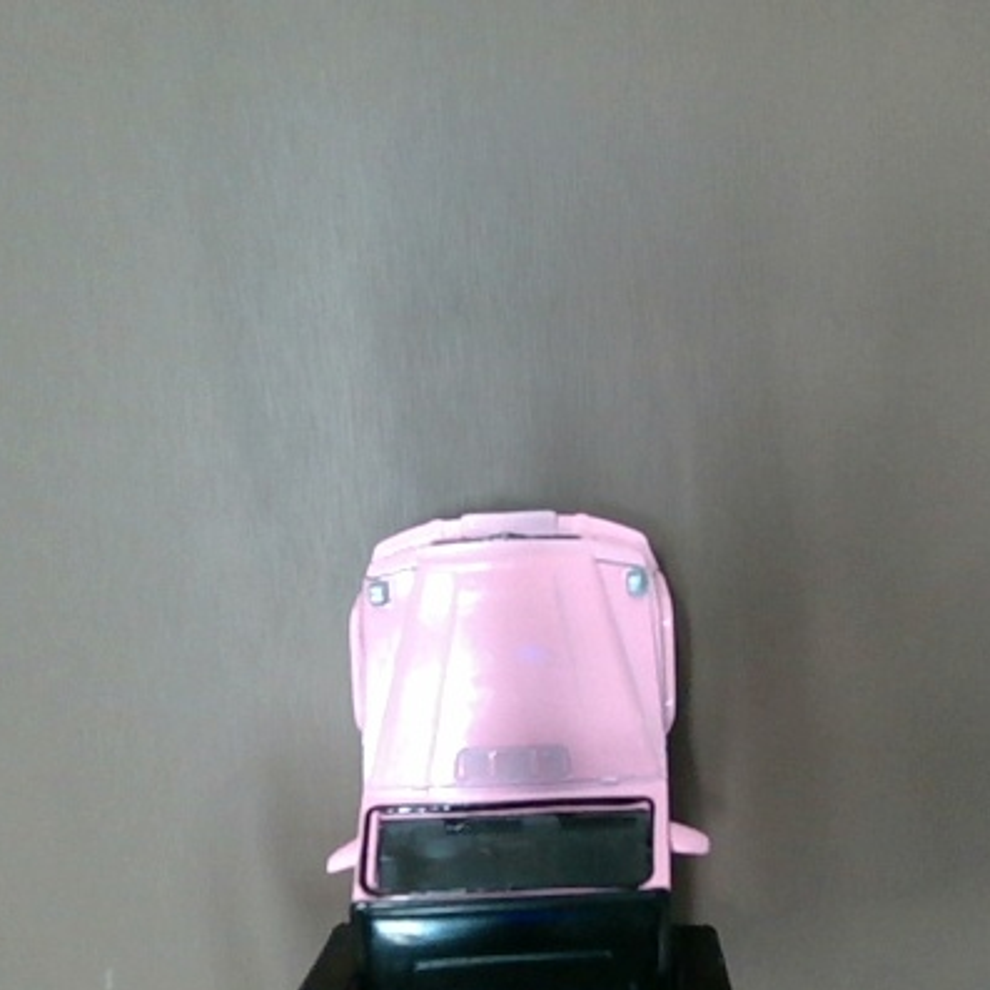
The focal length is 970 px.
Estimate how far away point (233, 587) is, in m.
0.169
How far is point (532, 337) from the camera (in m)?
0.165
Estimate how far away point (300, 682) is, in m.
0.170
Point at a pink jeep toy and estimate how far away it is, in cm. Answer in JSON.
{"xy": [512, 637], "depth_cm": 14.4}
